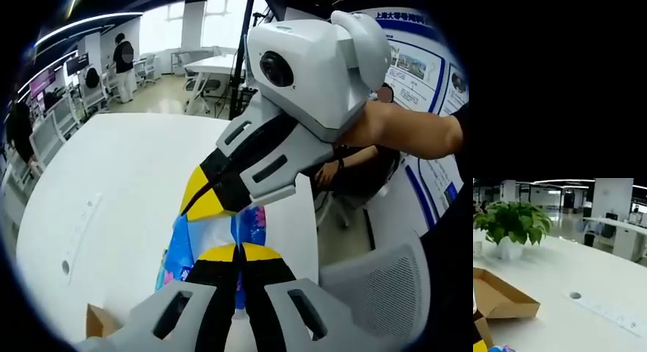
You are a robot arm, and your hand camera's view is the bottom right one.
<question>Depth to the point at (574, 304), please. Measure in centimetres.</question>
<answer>49.7cm.</answer>
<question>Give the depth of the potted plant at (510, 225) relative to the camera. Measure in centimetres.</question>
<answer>71.0cm.</answer>
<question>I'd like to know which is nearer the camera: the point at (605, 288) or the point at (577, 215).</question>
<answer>The point at (605, 288).</answer>
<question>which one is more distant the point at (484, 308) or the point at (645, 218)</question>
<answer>The point at (645, 218).</answer>
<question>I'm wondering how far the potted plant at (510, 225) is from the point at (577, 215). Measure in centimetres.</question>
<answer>537.6cm.</answer>
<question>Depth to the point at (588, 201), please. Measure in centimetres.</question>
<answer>575.7cm.</answer>
